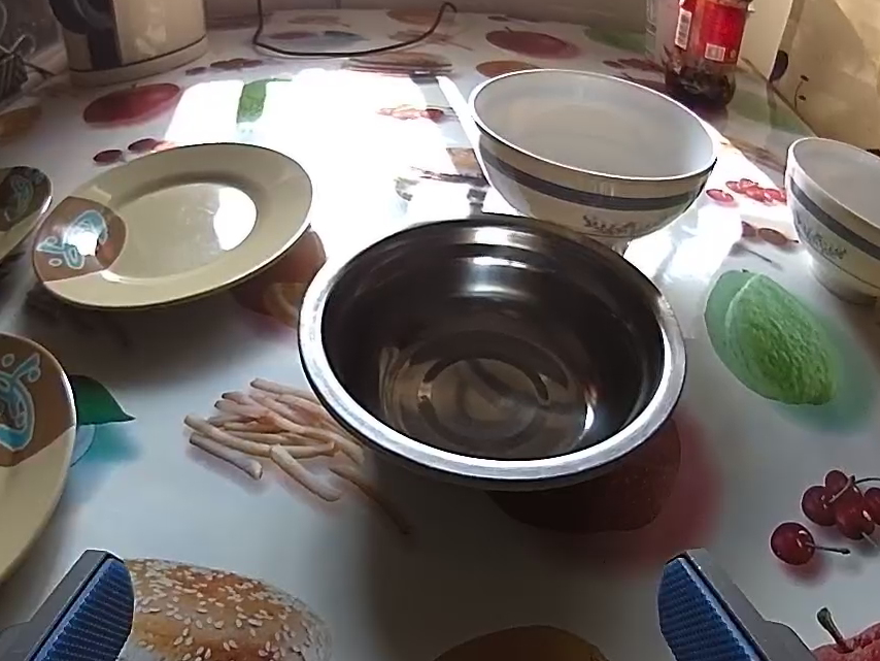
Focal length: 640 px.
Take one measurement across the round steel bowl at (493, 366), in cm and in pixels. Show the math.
Physical span: about 12.6 cm
Opposite edges: (316, 287), (672, 412)
Span in the image = sqrt((672 - 316)^2 + (412 - 287)^2) = 377 px
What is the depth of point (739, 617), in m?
0.082
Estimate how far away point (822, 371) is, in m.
0.243
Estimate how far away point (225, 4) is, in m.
0.663
